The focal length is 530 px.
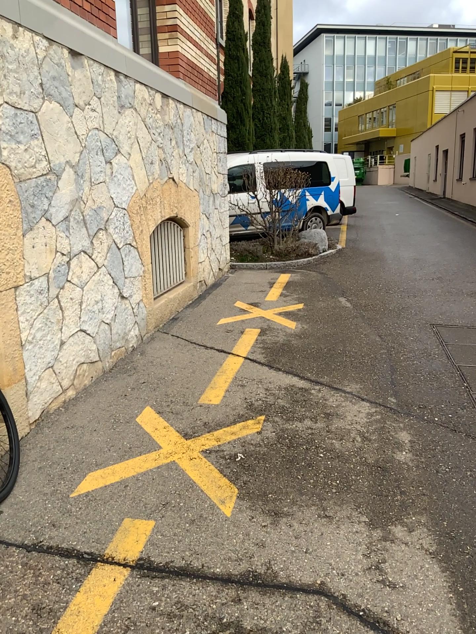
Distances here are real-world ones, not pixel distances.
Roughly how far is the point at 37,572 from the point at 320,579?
110cm

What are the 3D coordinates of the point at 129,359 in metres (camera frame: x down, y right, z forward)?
(0.42, -0.91, 4.46)

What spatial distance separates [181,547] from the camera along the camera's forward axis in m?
2.20

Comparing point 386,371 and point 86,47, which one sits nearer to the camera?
point 86,47

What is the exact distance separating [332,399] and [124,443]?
1.44m

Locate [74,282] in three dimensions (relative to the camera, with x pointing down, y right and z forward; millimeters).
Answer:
(-190, -1112, 3609)

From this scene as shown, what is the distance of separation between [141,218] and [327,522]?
125 inches

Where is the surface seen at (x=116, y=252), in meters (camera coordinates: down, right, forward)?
(-0.46, -0.97, 4.27)

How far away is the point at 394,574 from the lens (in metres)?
2.04

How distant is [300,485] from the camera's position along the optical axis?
2609mm

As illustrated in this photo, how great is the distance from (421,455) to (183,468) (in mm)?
1300

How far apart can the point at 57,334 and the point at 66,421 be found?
1.83ft

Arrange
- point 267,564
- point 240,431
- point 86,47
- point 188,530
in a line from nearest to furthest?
point 267,564
point 188,530
point 240,431
point 86,47

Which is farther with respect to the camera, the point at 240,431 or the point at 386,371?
the point at 386,371

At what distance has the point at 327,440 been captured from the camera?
3047 mm

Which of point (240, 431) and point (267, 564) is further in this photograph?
point (240, 431)

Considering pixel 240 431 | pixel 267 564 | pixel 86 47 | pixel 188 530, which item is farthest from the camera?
pixel 86 47

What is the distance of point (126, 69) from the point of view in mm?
4270

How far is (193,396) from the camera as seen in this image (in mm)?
3672

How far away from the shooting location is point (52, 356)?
3354 mm

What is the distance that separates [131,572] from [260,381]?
201cm

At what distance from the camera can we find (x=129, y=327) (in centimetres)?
459

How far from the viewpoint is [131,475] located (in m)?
2.63
